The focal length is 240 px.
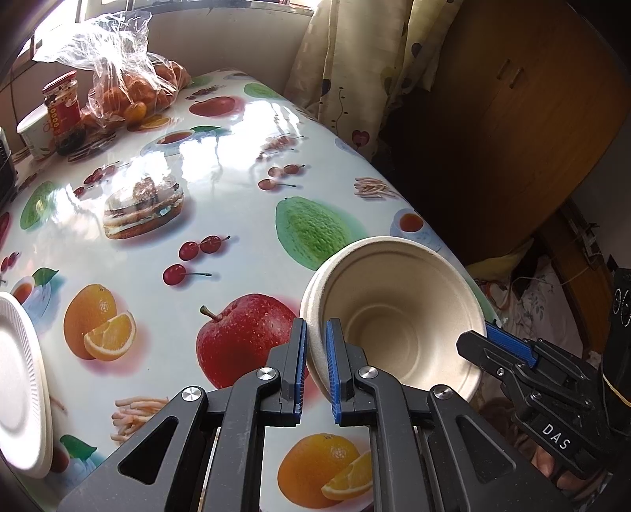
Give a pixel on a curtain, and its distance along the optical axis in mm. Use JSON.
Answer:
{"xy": [355, 71], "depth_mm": 395}

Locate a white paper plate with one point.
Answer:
(20, 386)

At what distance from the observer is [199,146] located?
0.265 metres

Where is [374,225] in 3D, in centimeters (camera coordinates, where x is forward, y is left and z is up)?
(25.9, -6.7, 4.2)

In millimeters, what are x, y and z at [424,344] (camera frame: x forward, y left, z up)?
(172, -89, -64)

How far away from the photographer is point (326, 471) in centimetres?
12.8

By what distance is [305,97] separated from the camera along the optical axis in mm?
605

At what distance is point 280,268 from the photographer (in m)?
0.208

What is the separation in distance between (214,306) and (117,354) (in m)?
0.092

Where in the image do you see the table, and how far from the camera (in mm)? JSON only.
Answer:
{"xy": [237, 166], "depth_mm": 260}

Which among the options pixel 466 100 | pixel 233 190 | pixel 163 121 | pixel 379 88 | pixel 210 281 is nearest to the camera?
pixel 210 281

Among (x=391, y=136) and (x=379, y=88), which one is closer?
(x=379, y=88)

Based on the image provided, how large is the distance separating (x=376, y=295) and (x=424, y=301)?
0.137 feet

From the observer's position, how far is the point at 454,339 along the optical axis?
0.517 ft

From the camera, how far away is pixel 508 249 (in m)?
0.678

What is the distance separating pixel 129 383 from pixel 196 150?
0.271 meters

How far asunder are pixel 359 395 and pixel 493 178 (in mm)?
894

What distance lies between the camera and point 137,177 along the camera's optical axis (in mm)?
214

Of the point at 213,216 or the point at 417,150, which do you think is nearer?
the point at 213,216

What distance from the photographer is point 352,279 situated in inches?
6.35

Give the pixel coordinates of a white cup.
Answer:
[34, 134]

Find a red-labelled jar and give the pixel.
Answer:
[65,114]
